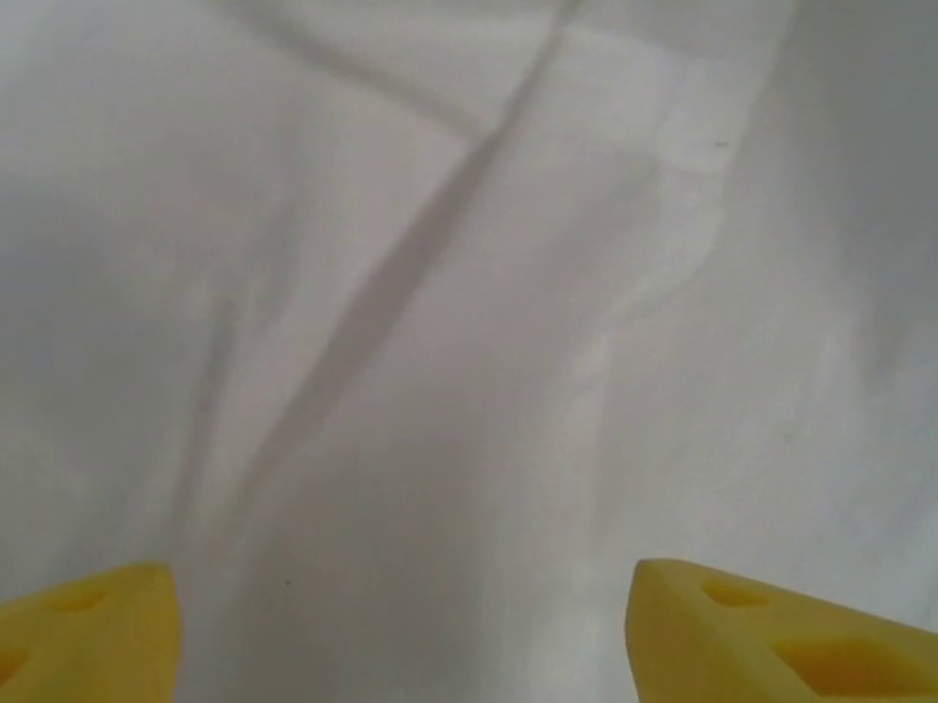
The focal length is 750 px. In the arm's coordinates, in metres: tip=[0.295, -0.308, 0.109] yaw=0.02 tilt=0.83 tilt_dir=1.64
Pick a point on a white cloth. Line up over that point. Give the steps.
White cloth: pixel (361, 244)
Where the gripper would land: (422, 609)
Gap right in the picture ≈ -0.015 m
Gap up in the picture ≈ 0.094 m
Picture right, in the arm's axes = (cos(yaw), sin(yaw)) = (cos(0.02), sin(0.02)) = (1.000, 0.020)
Picture up, in the arm's axes = (-sin(yaw), cos(yaw)) = (-0.020, 1.000)
Move = gap right * picture right + gap up * picture up = -0.015 * (1.000, 0.020) + 0.094 * (-0.020, 1.000) = (-0.017, 0.094) m
Goal = tip + move = (0.295, -0.308) + (-0.017, 0.094) = (0.278, -0.214) m
Length of the move = sqrt((-0.017)^2 + 0.094^2) = 0.096 m
Lined up before moving (within 0.02 m)? 0.096 >= 0.02, so no
